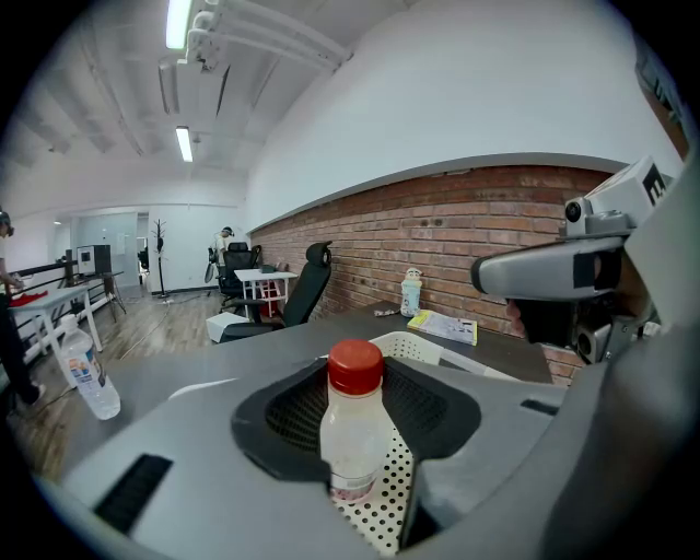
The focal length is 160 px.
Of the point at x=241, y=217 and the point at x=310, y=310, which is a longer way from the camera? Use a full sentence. In terms of distance to the camera, between the point at x=241, y=217 and the point at x=310, y=310 the larger belongs to the point at x=241, y=217.
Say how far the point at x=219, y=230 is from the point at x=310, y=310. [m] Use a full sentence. distance from the point at x=219, y=230 to the point at x=310, y=310 is roughly 4.20 meters
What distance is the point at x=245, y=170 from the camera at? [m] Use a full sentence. In camera coordinates, the point at x=245, y=170 has a depth of 3.45 meters.
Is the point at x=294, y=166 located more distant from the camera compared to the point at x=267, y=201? no
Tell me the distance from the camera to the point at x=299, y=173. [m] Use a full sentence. Looking through the camera, the point at x=299, y=173 is about 1.41 meters away.
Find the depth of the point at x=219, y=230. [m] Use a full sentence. The camera sees the point at x=219, y=230 at a depth of 3.43 meters.
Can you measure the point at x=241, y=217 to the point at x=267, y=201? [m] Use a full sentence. distance from the point at x=241, y=217 to the point at x=267, y=201 is roughly 2.35 meters
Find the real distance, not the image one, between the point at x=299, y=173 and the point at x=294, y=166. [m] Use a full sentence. The estimated distance from the point at x=294, y=166 to the point at x=299, y=173 is 0.18 meters.
